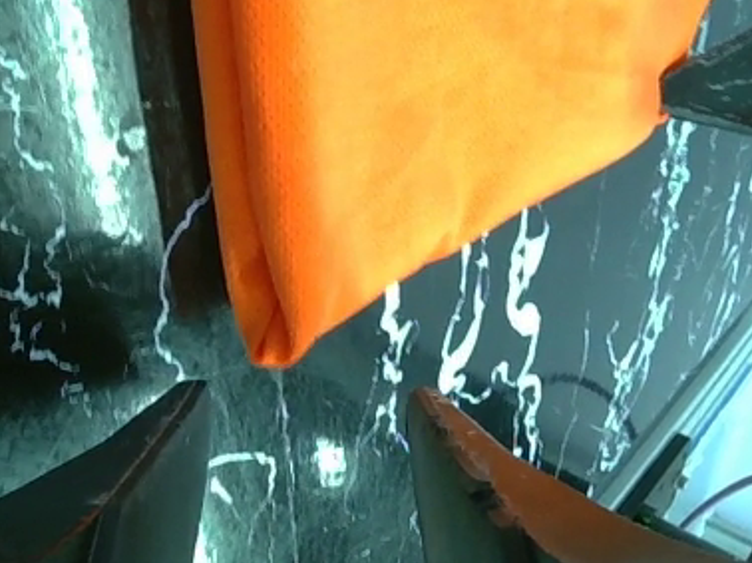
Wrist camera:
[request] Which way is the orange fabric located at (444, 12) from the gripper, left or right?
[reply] right
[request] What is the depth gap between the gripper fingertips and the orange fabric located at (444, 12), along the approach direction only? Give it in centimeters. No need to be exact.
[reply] 7
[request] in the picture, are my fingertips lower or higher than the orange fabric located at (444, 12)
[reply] lower
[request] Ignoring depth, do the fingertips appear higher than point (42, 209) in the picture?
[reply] no
